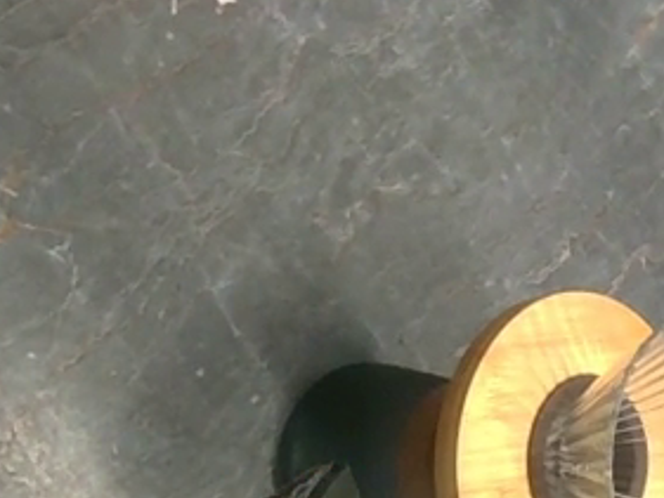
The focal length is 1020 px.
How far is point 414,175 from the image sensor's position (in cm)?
50.3

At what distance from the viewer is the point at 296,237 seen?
1.517ft

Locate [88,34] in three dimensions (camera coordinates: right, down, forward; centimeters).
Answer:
(-8.7, -7.9, 42.8)

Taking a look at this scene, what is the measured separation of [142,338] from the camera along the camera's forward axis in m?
0.420

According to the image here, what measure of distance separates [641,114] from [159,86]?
299mm

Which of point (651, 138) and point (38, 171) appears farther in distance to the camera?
point (651, 138)

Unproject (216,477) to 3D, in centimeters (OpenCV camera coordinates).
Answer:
(-4.5, 9.2, 42.6)

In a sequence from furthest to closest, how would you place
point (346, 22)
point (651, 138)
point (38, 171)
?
point (651, 138), point (346, 22), point (38, 171)

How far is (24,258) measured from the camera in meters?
0.402

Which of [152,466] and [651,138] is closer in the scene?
[152,466]

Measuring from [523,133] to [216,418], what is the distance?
0.750 feet

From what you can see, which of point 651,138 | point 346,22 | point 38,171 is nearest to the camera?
point 38,171

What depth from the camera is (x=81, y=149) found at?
41.9 cm

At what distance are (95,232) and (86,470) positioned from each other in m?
0.089

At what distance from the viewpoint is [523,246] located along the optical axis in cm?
53.5

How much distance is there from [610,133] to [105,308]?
12.26 inches

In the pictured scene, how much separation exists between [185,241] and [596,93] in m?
0.269

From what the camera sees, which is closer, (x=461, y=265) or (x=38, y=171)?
(x=38, y=171)

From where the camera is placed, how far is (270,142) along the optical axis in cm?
46.3

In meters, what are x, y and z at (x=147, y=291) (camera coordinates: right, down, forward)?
(-0.068, 0.017, 0.423)

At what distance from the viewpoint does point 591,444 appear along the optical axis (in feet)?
1.013

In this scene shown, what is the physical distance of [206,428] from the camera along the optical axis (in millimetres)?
428

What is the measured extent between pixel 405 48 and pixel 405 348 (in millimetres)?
145
